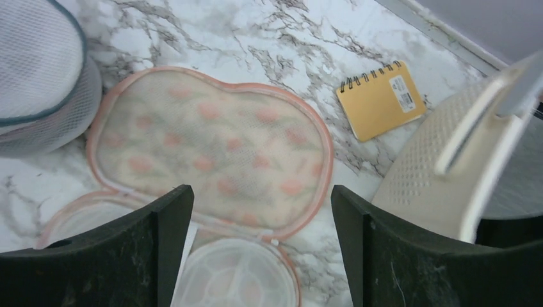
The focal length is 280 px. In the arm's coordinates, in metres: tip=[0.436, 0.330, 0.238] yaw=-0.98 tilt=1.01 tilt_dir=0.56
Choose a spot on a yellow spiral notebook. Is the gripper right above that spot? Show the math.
Yellow spiral notebook: at (381, 99)
Spot straight below the gripper: (258, 190)
Error right in the picture ≈ 0.166 m
Error up in the picture ≈ 0.121 m
Picture right, in the arm's axes = (cos(yaw), sin(yaw)) = (cos(-0.98), sin(-0.98)) = (0.557, -0.830)
Picture up, in the arm's axes = (-sin(yaw), cos(yaw)) = (0.830, 0.557)
Move = error right · picture right + error up · picture up = 0.166 · (0.557, -0.830) + 0.121 · (0.830, 0.557) = (0.193, -0.070) m
Target = tip + move = (0.436, 0.330) + (0.193, -0.070) = (0.629, 0.260) m
Distance to move = √(0.193² + (-0.070)²) = 0.205 m
Lined up (within 0.02 m)? 0.205 ≥ 0.02, so no
